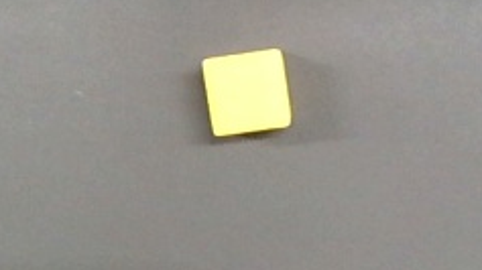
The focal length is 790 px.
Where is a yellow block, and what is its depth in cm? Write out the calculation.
Position in the image: (247, 90)
Edges: (207, 98), (288, 87)
Size in pixels = √((288 − 207)² + (98 − 87)²) = 82 px
Physical size ≈ 5.2 cm
Depth = focal length × physical size ÷ size in pixels = 790 × 5.2 ÷ 82 = 50.1 cm
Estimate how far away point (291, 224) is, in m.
0.557
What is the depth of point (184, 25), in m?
0.544
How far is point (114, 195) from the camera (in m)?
0.558
